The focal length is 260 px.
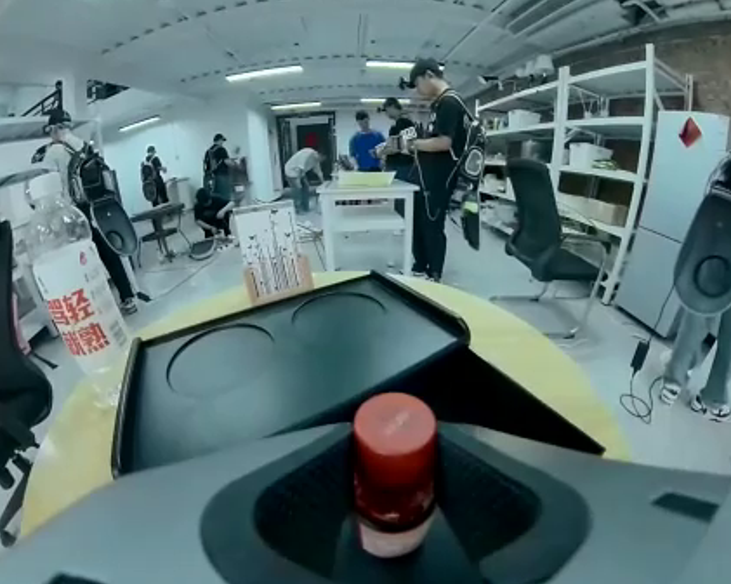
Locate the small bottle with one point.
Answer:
(393, 475)

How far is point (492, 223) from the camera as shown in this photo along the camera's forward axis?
337.8 cm

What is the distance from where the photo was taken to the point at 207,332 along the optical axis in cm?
20.8

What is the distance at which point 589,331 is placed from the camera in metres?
1.352

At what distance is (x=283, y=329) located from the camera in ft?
0.690

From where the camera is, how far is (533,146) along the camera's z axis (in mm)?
2339

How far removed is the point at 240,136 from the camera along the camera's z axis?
4.698m

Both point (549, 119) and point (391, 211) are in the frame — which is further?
point (549, 119)

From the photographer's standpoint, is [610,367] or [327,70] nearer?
[610,367]

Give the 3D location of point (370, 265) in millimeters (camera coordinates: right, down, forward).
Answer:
(48, -259, 2501)

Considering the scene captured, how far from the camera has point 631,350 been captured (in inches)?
44.88

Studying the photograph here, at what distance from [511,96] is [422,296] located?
3.667 metres

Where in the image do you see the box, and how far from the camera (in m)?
[276, 360], 0.177 m

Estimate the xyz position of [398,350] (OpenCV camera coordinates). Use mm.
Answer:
(23, 41, 180)

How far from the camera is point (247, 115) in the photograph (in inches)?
178.31

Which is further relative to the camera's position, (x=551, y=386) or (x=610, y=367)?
(x=610, y=367)

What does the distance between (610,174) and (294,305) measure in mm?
2410

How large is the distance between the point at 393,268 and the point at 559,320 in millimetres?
1454

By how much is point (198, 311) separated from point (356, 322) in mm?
296
